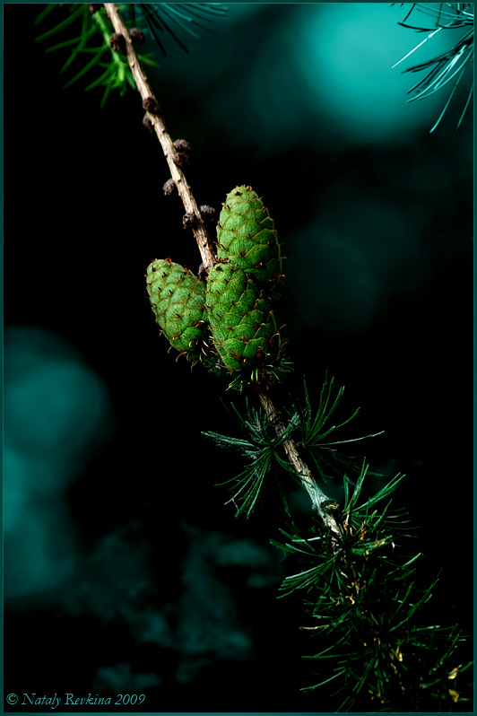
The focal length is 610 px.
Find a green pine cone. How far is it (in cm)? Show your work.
Location: (239, 318)
Endpoints: (219, 262), (256, 366)
Size in the image = sqrt((256 - 219)**2 + (366 - 262)**2) = 110 px
Actual size ~ 3.0 cm
Depth = focal length * actual size / size in the image = 610 * 3.0 / 110 = 16.6 cm
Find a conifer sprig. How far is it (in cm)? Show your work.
Location: (338, 537)
Endpoints: (107, 4), (419, 709)
Size in the image = sqrt((419 - 107)**2 + (709 - 4)**2) = 771 px
Actual size ~ 20.9 cm
Depth = focal length * actual size / size in the image = 610 * 20.9 / 771 = 16.5 cm
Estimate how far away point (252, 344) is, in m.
0.167
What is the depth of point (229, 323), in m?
0.166
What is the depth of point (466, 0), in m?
0.222
